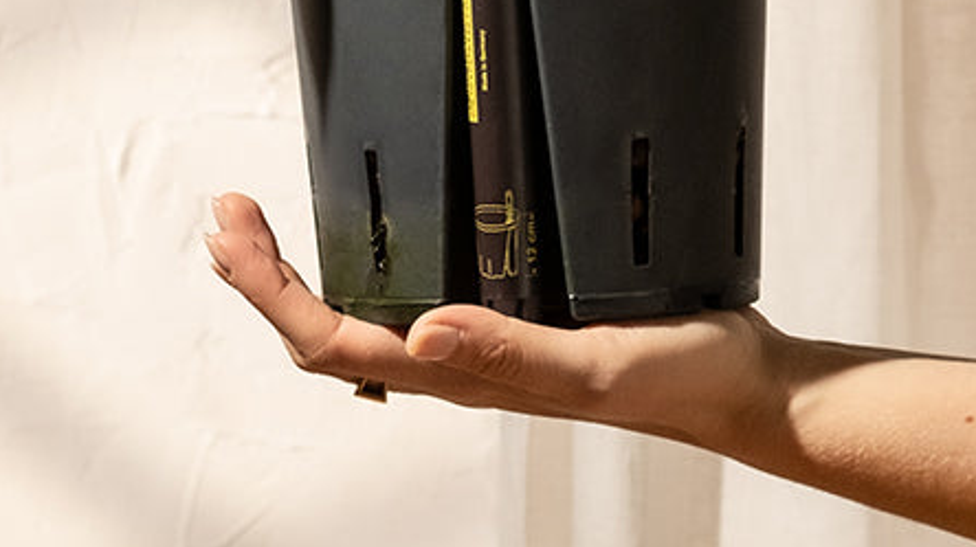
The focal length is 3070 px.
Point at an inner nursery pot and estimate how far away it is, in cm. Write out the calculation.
Position in the image: (577, 99)
Edge pixels: (304, 99), (761, 113)
Size in pixels = sqrt((761 - 304)^2 + (113 - 99)^2) = 457 px
Actual size: about 14.0 cm
Distance from the camera = focal length * actual size / size in pixels = 3070 * 14.0 / 457 = 94.0 cm
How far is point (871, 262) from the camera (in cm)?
129.0
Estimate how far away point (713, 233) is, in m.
0.95
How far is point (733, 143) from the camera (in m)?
0.96
